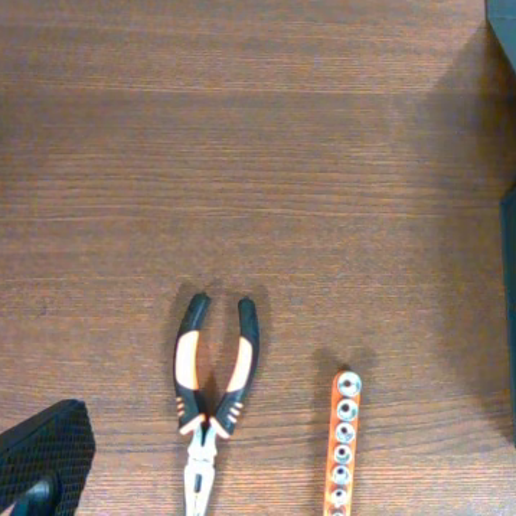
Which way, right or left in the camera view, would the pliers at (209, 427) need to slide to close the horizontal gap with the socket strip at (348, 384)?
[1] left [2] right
[2]
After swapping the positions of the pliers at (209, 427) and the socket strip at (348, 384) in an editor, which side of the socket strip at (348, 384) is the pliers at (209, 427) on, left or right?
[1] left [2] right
[2]
